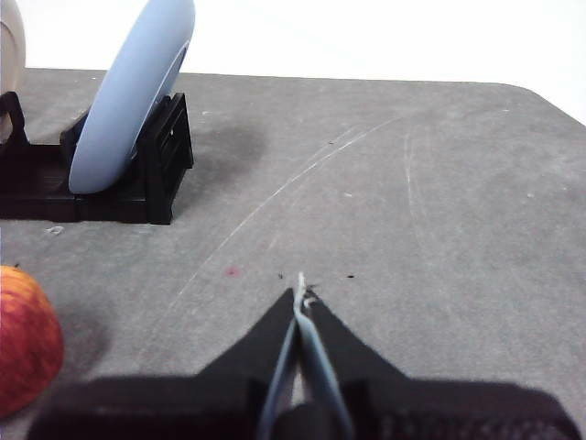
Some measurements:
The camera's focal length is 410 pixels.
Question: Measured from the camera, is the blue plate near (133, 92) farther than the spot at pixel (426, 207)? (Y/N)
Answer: N

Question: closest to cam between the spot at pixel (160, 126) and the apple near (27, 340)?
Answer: The apple near (27, 340) sits closer.

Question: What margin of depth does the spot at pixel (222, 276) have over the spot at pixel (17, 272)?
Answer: Just about 92 mm.

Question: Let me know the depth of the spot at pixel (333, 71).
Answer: 737 mm or so.

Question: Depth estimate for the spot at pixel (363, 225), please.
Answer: Looks like 370 mm.

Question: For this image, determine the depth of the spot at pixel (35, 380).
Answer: Roughly 209 mm.

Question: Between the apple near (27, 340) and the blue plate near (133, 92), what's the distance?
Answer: About 160 mm, straight-line.

